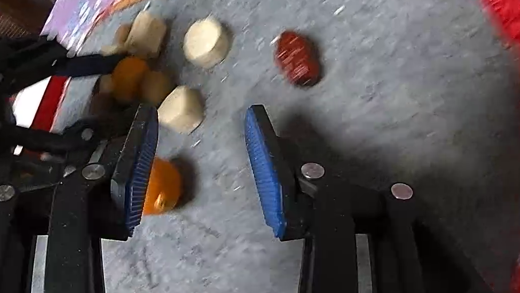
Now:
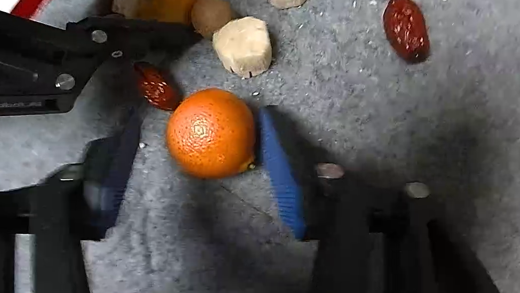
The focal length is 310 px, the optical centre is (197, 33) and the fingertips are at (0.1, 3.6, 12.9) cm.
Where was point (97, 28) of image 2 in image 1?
[86, 127]
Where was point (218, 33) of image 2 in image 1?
[161, 105]
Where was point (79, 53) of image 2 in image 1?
[76, 147]
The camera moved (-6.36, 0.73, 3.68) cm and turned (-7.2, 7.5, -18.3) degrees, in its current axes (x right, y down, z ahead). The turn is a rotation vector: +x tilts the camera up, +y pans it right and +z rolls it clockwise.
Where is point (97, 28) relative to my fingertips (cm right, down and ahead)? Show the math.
Match in image 1: (86, 127)
Lens distortion: too large to triangulate
Depth by eye ≈ 12.9 cm
Right of the camera = (x - centre x) × depth / focal length = (97 - 197) × 12.9 / 310 = -4.2 cm
Down from the camera = (y - centre y) × depth / focal length = (28 - 33) × 12.9 / 310 = -0.2 cm
Offset = (right, down, depth) - fingertips = (-4.2, -0.2, 12.9) - (0.1, 3.6, 12.9) = (-4.3, -3.8, 0.0) cm
Would the fingertips close on that exact spot? no
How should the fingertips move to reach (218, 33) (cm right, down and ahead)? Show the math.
Match in image 1: (161, 105)
Lens distortion: small
Without the rotation = (161, 105) rotated by (7.2, -7.5, 18.3) degrees = (106, 45)
Disparity in x = 106 - 218 = -112 px
Pixels from centre = 106 - 197 = -91 px
Depth = (focal length × move right - pixels from centre × move ahead) / disparity = (310 × (-6.36) - (-91) × 3.68) / (-112) = (-1971.6 - (-334.88)) / (-112) = -1636.72 / (-112) = 14.6 cm
Right of the camera = (x - centre x) × depth / focal length = (218 - 197) × 14.6 / 310 = 1.0 cm
Down from the camera = (y - centre y) × depth / focal length = (33 - 33) × 14.6 / 310 = 0.0 cm
Offset = (right, down, depth) - fingertips = (1.0, 0.0, 14.6) - (0.1, 3.6, 12.9) = (0.9, -3.6, 1.7) cm
Would the fingertips close on that exact spot? no
